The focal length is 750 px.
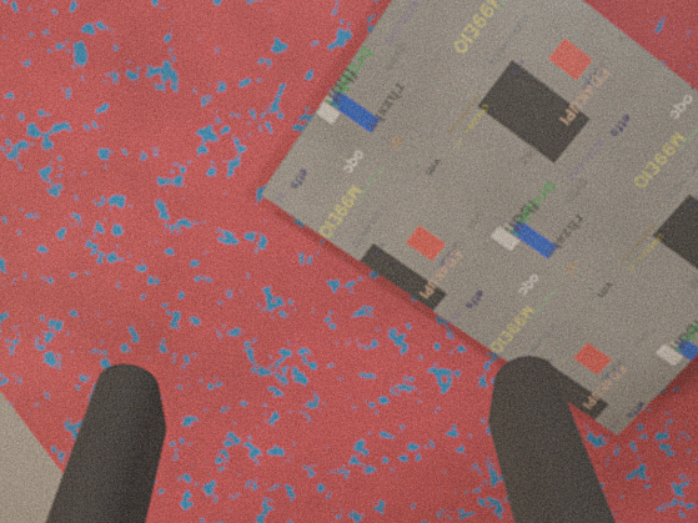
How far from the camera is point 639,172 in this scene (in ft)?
1.254

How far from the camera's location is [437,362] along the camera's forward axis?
0.454m

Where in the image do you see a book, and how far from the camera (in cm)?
(528, 181), 38.5 cm

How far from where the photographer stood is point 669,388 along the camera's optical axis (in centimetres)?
45.5

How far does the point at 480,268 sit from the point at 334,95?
4.72 inches

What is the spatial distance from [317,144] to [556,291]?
150 millimetres

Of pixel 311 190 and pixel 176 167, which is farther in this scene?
pixel 176 167

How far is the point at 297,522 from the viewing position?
0.497 m

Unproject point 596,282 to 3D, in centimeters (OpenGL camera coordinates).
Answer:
(13.2, -1.1, -40.2)

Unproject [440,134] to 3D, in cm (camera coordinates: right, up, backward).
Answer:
(4.6, 6.4, -37.8)

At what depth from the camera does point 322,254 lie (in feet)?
1.421

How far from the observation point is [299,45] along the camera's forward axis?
0.395m

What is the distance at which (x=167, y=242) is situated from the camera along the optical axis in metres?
0.434

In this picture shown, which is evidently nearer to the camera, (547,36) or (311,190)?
(547,36)

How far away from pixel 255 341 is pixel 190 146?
0.123 m

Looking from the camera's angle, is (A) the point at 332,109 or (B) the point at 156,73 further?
(B) the point at 156,73

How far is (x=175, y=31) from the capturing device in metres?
0.394

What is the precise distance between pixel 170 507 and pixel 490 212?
0.290 meters
